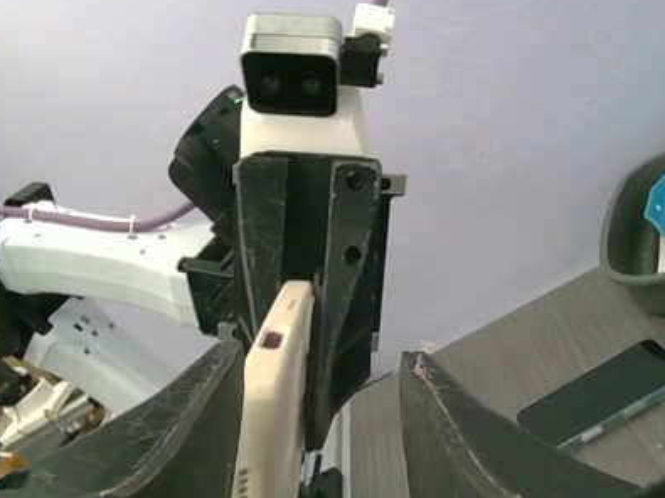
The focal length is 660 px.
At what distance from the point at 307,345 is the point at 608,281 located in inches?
22.71

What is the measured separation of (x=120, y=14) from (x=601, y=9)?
531 mm

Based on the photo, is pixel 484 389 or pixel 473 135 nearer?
pixel 484 389

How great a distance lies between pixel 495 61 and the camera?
756mm

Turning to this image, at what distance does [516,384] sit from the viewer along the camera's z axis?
0.673 metres

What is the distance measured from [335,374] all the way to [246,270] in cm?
6.0

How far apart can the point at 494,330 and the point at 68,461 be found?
2.408ft

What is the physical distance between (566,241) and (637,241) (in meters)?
0.136

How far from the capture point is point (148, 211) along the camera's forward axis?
32.73 inches

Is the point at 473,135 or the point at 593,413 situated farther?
the point at 473,135

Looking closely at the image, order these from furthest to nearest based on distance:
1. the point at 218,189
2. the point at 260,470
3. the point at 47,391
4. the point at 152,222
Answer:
the point at 47,391
the point at 152,222
the point at 218,189
the point at 260,470

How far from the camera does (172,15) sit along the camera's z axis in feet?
2.443

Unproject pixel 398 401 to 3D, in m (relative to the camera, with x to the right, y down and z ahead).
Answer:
(0.077, 0.179, 0.767)

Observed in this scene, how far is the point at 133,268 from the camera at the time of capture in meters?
0.451

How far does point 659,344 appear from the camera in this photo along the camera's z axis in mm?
599

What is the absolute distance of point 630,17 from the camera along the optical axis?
2.412 ft

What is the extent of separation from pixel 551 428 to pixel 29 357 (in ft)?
1.488

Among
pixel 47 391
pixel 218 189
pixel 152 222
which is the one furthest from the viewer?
pixel 47 391

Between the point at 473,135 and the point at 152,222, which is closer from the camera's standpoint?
the point at 152,222

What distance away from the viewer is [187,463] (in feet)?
0.312

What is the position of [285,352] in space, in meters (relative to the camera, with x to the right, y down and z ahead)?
(-0.013, 0.029, 0.184)

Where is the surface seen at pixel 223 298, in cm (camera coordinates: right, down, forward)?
(-7.0, 3.2, 41.8)

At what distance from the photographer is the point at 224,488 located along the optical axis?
0.128 meters
